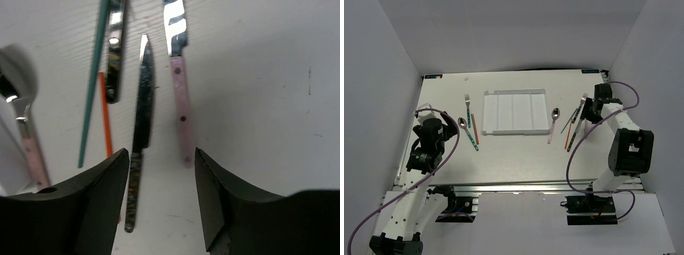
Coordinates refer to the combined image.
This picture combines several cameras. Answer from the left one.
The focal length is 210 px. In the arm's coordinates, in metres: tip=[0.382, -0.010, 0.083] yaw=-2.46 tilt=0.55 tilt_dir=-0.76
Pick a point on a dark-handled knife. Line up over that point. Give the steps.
Dark-handled knife: pixel (140, 133)
Spot straight below the gripper: (169, 124)
Offset right in the picture ≈ -0.029 m
Offset up in the picture ≈ -0.011 m
Picture right, in the arm's axes = (cos(yaw), sin(yaw)) = (cos(-2.46), sin(-2.46)) = (-0.777, -0.630)
Picture up, in the arm's axes = (-sin(yaw), cos(yaw)) = (0.630, -0.777)
Move = offset right * picture right + offset up * picture up = -0.029 * (-0.777, -0.630) + (-0.011) * (0.630, -0.777) = (0.016, 0.027) m
New position = tip + move = (0.382, -0.010) + (0.016, 0.027) = (0.398, 0.017) m
Length of the move = sqrt(0.016^2 + 0.027^2) = 0.031 m
Lined up before the move (within 0.02 m)? 0.031 >= 0.02, so no
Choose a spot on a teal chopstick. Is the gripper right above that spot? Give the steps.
Teal chopstick: pixel (93, 79)
Spot straight below the gripper: (169, 124)
Offset right in the picture ≈ -0.076 m
Offset up in the picture ≈ 0.043 m
Picture right, in the arm's axes = (cos(yaw), sin(yaw)) = (cos(-2.46), sin(-2.46)) = (-0.777, -0.630)
Picture up, in the arm's axes = (-sin(yaw), cos(yaw)) = (0.630, -0.777)
Move = offset right * picture right + offset up * picture up = -0.076 * (-0.777, -0.630) + 0.043 * (0.630, -0.777) = (0.086, 0.014) m
New position = tip + move = (0.382, -0.010) + (0.086, 0.014) = (0.468, 0.004) m
Length of the move = sqrt(0.086^2 + 0.014^2) = 0.087 m
Lined up (within 0.02 m)? 0.087 >= 0.02, so no
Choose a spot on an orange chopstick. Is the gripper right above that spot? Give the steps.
Orange chopstick: pixel (106, 117)
Spot straight below the gripper: (169, 124)
Offset right in the picture ≈ -0.065 m
Offset up in the picture ≈ 0.005 m
Picture right, in the arm's axes = (cos(yaw), sin(yaw)) = (cos(-2.46), sin(-2.46)) = (-0.777, -0.630)
Picture up, in the arm's axes = (-sin(yaw), cos(yaw)) = (0.630, -0.777)
Move = offset right * picture right + offset up * picture up = -0.065 * (-0.777, -0.630) + 0.005 * (0.630, -0.777) = (0.054, 0.037) m
New position = tip + move = (0.382, -0.010) + (0.054, 0.037) = (0.436, 0.027) m
Length of the move = sqrt(0.054^2 + 0.037^2) = 0.065 m
Lined up (within 0.02 m)? 0.065 >= 0.02, so no
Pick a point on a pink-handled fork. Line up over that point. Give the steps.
Pink-handled fork: pixel (33, 157)
Spot straight below the gripper: (169, 124)
Offset right in the picture ≈ -0.153 m
Offset up in the picture ≈ -0.042 m
Picture right, in the arm's axes = (cos(yaw), sin(yaw)) = (cos(-2.46), sin(-2.46)) = (-0.777, -0.630)
Picture up, in the arm's axes = (-sin(yaw), cos(yaw)) = (0.630, -0.777)
Move = offset right * picture right + offset up * picture up = -0.153 * (-0.777, -0.630) + (-0.042) * (0.630, -0.777) = (0.092, 0.129) m
New position = tip + move = (0.382, -0.010) + (0.092, 0.129) = (0.474, 0.119) m
Length of the move = sqrt(0.092^2 + 0.129^2) = 0.158 m
Lined up before the move (within 0.02 m)? 0.158 >= 0.02, so no
